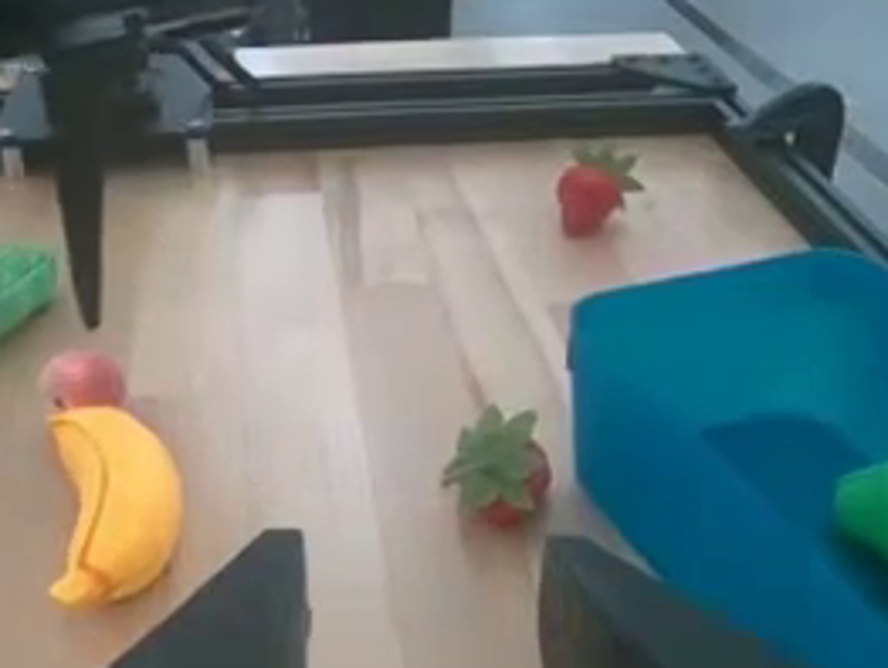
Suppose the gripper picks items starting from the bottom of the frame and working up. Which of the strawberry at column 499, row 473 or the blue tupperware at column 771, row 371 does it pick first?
The strawberry
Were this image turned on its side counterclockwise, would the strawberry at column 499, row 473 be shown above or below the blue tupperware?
Below
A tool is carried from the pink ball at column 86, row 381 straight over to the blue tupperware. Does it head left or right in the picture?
Right
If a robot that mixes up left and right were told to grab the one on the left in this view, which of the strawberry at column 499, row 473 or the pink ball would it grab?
The strawberry
